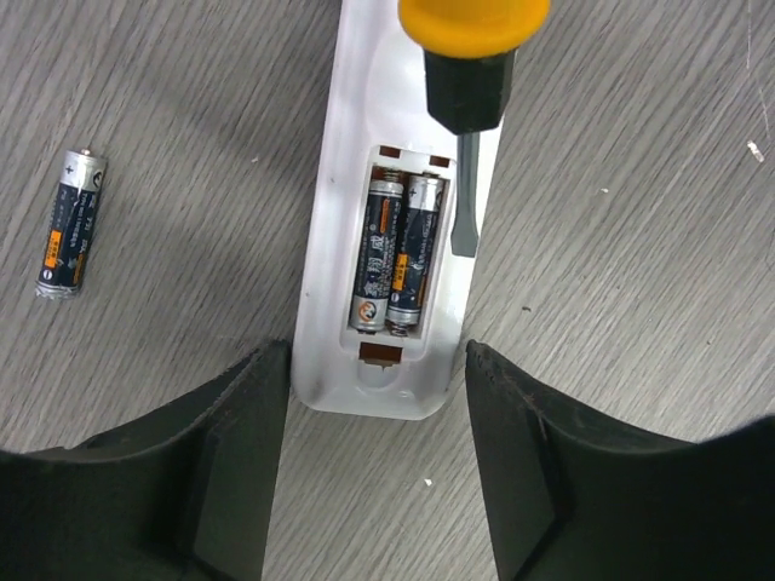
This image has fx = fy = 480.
> Fingertips to the white remote control at (327, 182): how far?
54 millimetres.
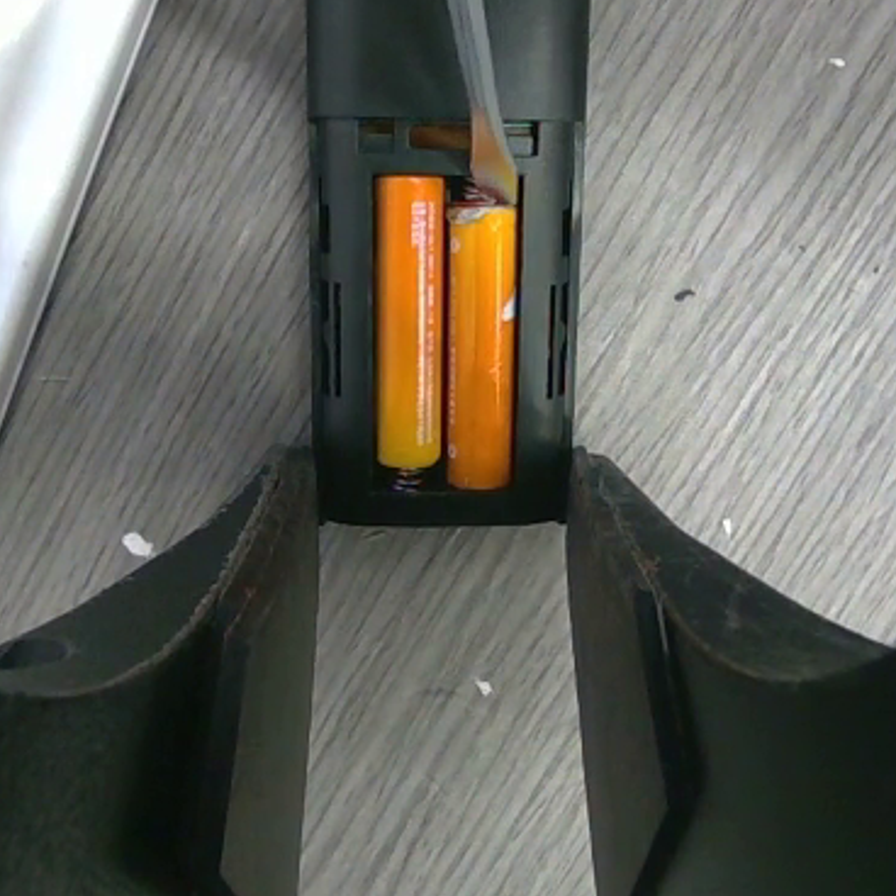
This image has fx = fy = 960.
> Fingertips to the screwdriver blade at (476, 98): how far?
57 millimetres.
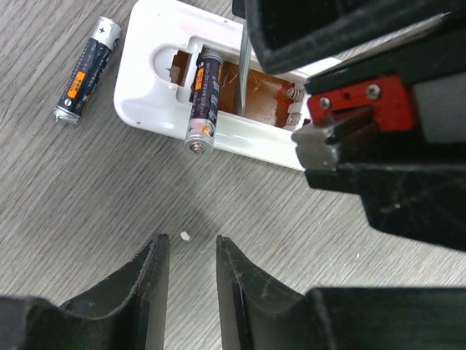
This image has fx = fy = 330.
> Fingertips to the white remote control at (157, 79): how far?
71 millimetres.
